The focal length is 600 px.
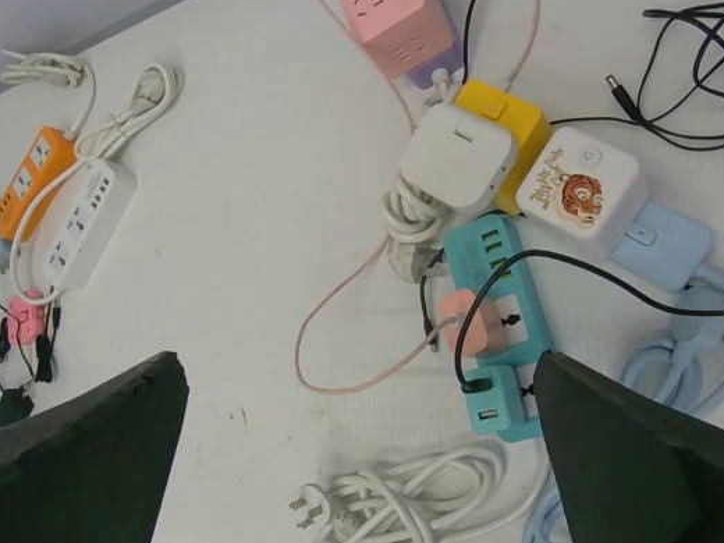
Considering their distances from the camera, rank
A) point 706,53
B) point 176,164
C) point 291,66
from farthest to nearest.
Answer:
point 176,164 > point 291,66 > point 706,53

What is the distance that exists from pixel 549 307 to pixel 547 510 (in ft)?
0.456

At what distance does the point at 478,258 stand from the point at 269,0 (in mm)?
374

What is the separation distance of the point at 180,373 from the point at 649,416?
103 mm

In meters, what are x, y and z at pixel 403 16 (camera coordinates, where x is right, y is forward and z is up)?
(0.031, 0.418, 0.181)

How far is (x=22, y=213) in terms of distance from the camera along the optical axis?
761mm

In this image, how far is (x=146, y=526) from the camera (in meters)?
0.119

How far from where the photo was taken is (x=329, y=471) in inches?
19.80

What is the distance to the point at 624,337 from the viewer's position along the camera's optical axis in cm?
39.5

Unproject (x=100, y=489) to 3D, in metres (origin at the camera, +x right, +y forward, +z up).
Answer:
(-0.044, 0.099, -0.037)

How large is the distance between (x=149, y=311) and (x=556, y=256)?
1.433 feet

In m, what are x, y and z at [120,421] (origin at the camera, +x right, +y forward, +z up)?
(-0.043, 0.107, -0.027)

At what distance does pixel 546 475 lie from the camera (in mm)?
403

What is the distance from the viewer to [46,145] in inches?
29.25

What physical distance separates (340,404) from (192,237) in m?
0.250

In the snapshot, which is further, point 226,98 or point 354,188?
point 226,98

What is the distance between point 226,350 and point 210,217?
139 millimetres

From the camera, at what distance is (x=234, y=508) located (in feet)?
1.809

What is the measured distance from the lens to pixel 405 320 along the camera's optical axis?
0.484 meters

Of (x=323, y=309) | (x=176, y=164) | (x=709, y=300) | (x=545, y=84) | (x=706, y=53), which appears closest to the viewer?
(x=709, y=300)

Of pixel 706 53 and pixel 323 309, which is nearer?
pixel 706 53

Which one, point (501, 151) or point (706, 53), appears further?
point (706, 53)

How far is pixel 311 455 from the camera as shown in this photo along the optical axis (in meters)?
0.514
